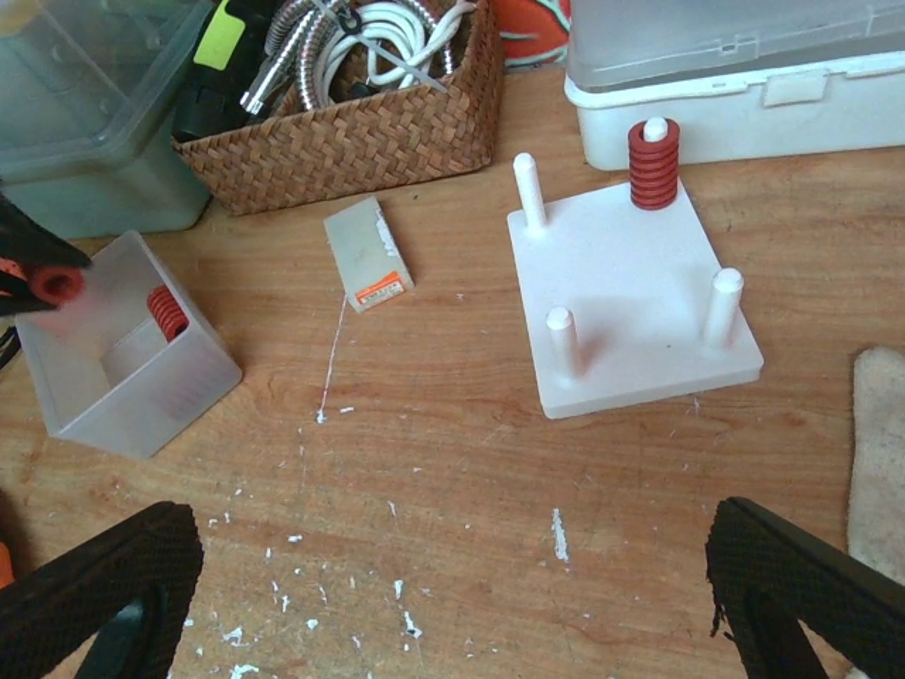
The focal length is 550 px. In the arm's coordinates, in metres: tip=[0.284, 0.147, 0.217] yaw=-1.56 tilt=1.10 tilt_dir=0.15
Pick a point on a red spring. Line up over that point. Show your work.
Red spring: pixel (652, 159)
Spot straight below the gripper: (569, 649)
Gap right in the picture ≈ 0.086 m
Gap up in the picture ≈ 0.252 m
Picture right, in the arm's axes = (cos(yaw), sin(yaw)) = (cos(-1.56), sin(-1.56)) = (0.011, -1.000)
Picture up, in the arm's axes = (-sin(yaw), cos(yaw)) = (1.000, 0.011)
Move = gap right × picture right + gap up × picture up = 0.086 × (0.011, -1.000) + 0.252 × (1.000, 0.011) = (0.253, -0.083) m
New position = tip + move = (0.284, 0.147) + (0.253, -0.083) = (0.537, 0.064) m
Distance to move = √(0.253² + (-0.083)²) = 0.266 m
Already lined up (within 0.02 m)? 0.266 ≥ 0.02, so no
